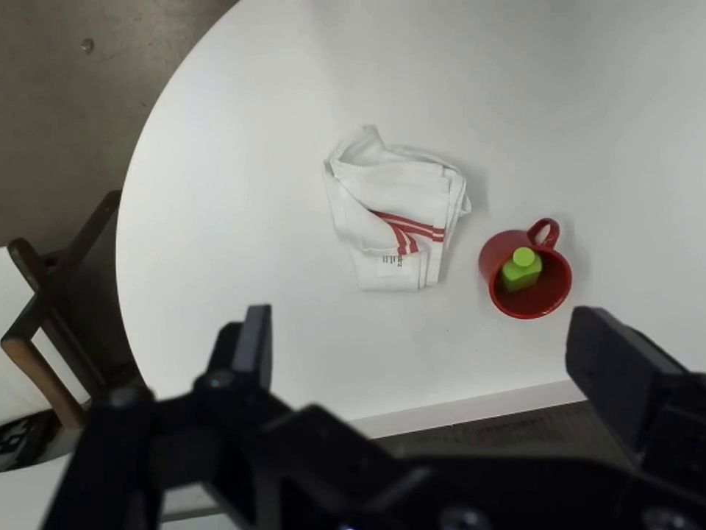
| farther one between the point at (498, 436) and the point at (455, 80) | point at (498, 436) |
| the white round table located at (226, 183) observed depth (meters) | 0.698 |
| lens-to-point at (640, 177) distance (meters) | 0.650 |
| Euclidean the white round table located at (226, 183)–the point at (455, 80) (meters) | 0.309 |
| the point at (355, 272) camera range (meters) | 0.719 |
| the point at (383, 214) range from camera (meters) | 0.666 |
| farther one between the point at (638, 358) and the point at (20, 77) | point at (20, 77) |
